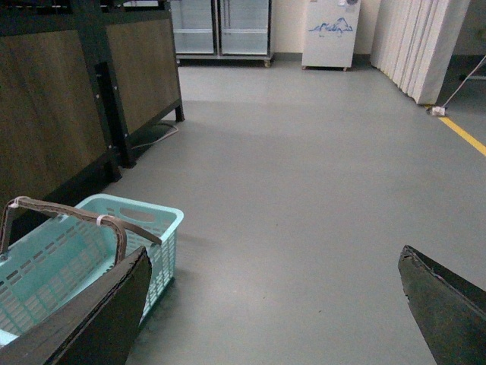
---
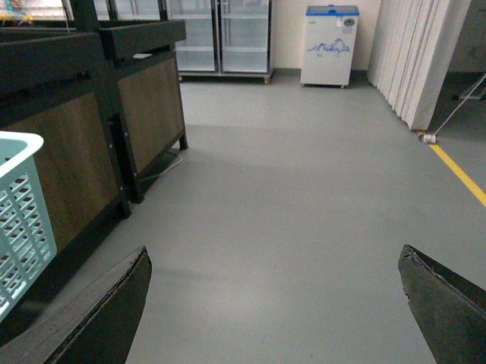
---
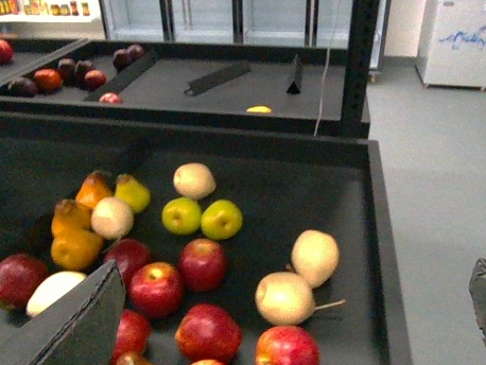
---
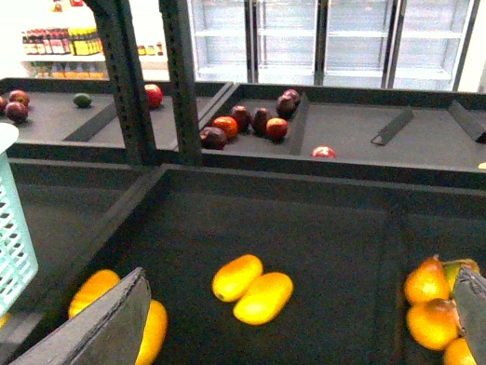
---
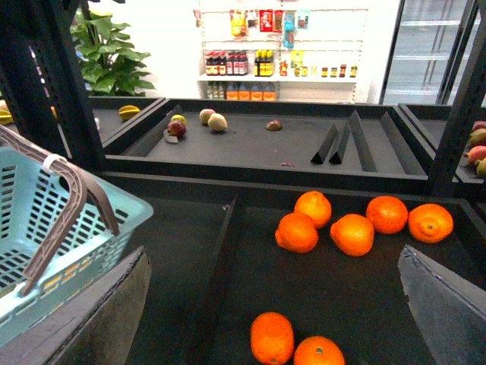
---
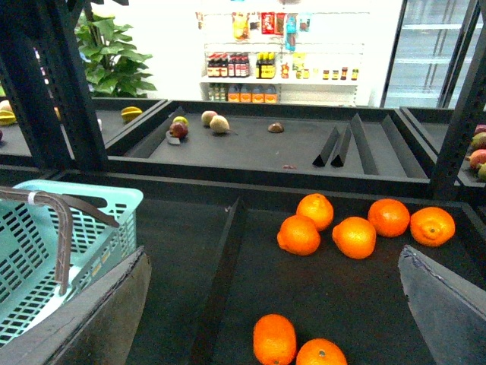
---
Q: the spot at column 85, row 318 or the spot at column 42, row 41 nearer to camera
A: spot at column 85, row 318
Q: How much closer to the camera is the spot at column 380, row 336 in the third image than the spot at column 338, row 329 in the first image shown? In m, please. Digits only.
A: 0.093
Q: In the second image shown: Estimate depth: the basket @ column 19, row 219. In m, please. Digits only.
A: 0.404
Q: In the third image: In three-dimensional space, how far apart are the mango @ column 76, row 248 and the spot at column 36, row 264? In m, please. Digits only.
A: 0.066
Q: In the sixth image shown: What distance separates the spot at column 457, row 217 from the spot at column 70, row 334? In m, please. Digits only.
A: 0.876
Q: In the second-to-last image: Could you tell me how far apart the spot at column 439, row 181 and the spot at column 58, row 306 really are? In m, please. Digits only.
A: 0.855
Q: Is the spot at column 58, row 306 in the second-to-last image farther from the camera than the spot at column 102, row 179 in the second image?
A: No
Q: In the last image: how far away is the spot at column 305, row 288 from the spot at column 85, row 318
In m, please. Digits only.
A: 0.604
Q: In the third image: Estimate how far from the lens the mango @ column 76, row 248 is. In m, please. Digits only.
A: 0.710
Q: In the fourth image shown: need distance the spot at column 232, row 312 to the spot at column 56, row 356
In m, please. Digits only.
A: 0.599
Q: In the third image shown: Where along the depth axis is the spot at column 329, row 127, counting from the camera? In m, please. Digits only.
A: 1.038
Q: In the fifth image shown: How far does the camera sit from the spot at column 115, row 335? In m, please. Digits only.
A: 0.079
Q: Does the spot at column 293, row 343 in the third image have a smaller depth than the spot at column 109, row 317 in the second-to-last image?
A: No
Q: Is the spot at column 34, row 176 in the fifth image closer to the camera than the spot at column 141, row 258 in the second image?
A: No
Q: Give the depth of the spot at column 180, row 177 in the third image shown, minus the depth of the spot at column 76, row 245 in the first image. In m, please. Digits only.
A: 0.152
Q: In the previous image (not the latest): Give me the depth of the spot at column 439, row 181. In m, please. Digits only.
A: 0.777
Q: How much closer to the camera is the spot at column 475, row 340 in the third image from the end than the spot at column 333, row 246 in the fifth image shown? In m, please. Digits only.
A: 0.630
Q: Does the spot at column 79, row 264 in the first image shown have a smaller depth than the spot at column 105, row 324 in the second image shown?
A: No
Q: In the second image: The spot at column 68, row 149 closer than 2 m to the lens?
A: Yes
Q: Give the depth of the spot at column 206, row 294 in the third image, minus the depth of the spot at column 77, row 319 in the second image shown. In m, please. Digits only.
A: 0.609
